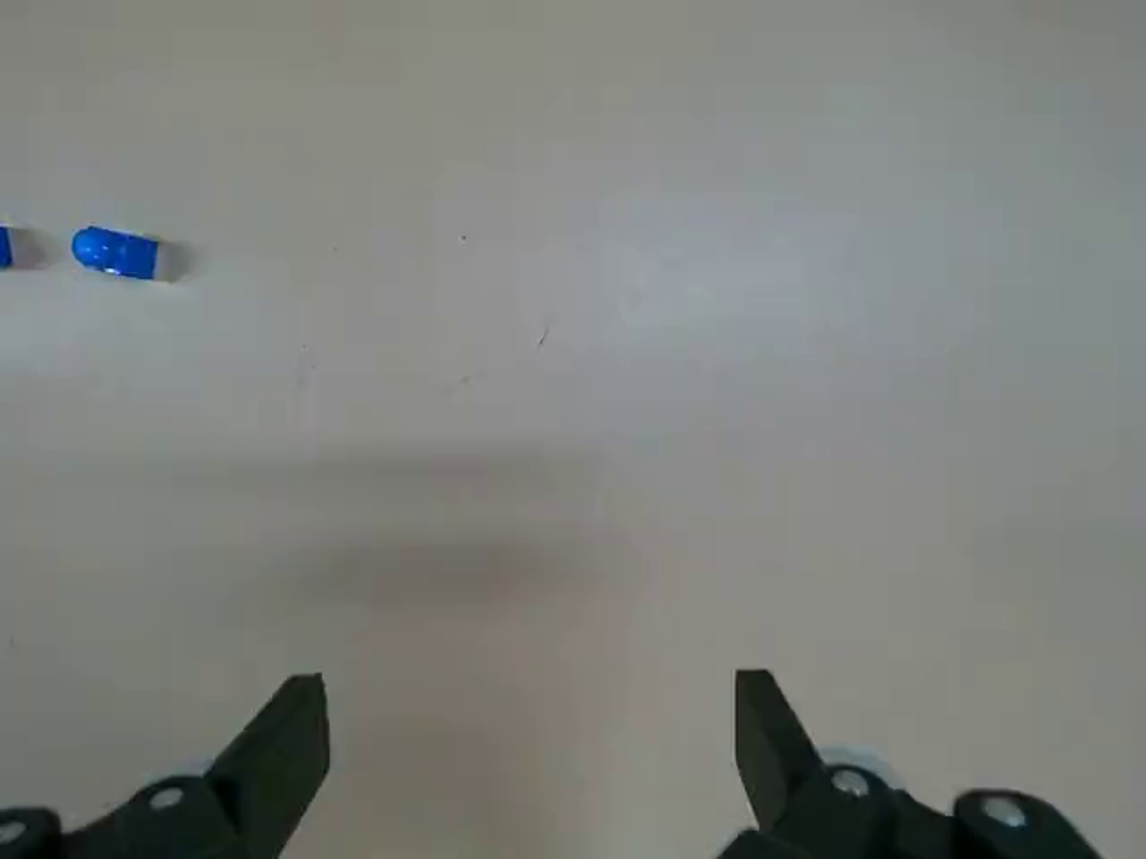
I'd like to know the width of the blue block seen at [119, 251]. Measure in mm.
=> 31 mm
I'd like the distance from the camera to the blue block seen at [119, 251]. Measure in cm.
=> 49.4 cm
